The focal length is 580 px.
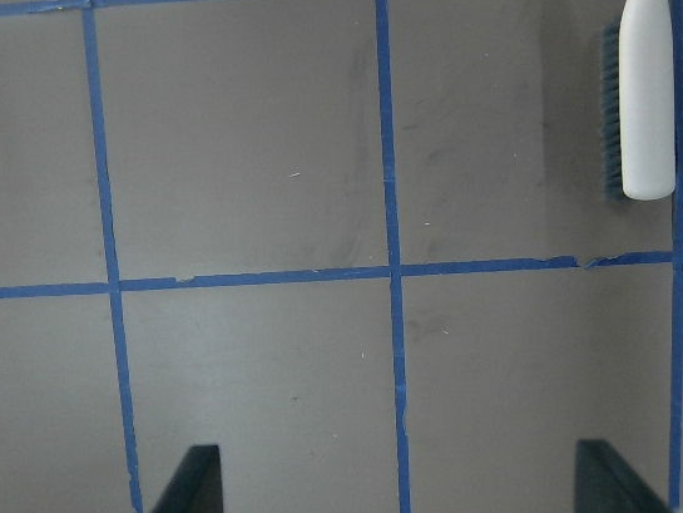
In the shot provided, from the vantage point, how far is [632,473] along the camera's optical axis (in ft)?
0.415

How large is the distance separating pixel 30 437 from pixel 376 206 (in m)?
0.379

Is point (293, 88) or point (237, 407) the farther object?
point (237, 407)

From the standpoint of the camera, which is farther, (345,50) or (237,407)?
(237,407)

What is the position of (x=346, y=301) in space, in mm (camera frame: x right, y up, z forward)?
(4, -39, 504)

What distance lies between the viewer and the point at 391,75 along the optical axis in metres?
0.475

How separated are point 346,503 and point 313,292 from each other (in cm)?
19.6

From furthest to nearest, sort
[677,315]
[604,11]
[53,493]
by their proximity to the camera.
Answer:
1. [53,493]
2. [677,315]
3. [604,11]

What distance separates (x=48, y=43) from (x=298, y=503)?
455 millimetres

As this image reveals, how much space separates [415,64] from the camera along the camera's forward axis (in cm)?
47.3

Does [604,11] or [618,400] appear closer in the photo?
[604,11]

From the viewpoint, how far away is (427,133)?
48.0 centimetres

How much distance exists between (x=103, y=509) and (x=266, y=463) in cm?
16.0

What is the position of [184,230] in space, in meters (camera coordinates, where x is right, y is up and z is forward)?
(-0.135, 0.023, 0.503)

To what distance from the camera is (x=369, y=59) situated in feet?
1.555

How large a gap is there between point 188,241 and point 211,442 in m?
0.182

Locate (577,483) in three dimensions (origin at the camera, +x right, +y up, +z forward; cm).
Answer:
(5.9, -5.7, 14.6)

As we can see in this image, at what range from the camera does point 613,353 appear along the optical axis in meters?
0.498

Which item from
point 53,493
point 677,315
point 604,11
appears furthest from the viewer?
point 53,493

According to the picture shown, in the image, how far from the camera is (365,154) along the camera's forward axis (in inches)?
19.11

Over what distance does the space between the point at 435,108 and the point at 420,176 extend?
57mm

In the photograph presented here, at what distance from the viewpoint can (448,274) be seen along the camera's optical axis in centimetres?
49.6

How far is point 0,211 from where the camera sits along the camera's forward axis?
20.04 inches
